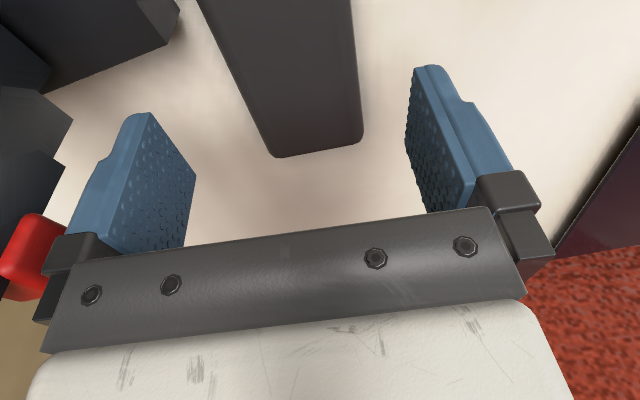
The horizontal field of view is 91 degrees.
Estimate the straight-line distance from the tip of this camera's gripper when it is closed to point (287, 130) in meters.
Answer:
0.05

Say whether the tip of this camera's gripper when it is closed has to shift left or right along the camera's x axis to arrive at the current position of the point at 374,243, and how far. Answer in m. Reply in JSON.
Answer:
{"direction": "right", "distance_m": 0.024}

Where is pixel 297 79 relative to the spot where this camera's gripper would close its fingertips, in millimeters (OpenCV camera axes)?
(2, -28, 21)

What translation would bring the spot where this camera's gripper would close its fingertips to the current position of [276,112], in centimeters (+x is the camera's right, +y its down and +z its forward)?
(-1.0, -1.6, 3.5)

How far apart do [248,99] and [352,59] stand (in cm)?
5.4

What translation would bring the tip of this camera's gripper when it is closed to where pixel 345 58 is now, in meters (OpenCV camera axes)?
(0.024, -0.035, 0.014)

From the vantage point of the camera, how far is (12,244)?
92 millimetres

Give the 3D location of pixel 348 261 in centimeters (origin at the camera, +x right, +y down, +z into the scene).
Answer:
(0.6, 1.3, 6.4)

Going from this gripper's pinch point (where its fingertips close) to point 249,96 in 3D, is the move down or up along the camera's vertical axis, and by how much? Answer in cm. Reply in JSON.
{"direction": "up", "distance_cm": 2.2}

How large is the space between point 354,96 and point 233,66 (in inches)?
2.35

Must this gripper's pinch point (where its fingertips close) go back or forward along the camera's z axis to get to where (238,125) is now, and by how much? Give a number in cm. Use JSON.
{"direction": "forward", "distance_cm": 6.3}

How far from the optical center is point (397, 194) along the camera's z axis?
0.865 feet

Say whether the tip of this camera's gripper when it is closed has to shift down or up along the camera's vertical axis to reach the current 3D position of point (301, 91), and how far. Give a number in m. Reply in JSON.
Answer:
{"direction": "up", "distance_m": 0.024}

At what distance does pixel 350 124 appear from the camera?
17.3cm

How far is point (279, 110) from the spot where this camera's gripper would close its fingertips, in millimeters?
39

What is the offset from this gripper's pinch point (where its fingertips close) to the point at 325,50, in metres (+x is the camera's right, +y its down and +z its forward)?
(0.015, -0.036, 0.010)

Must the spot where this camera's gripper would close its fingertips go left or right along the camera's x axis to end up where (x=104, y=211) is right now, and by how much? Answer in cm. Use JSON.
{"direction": "left", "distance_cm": 4.9}

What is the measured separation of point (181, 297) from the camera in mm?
65

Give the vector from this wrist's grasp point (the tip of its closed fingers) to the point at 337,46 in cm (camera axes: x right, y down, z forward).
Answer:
(2.0, -3.8, 0.9)

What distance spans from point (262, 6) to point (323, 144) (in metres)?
0.08
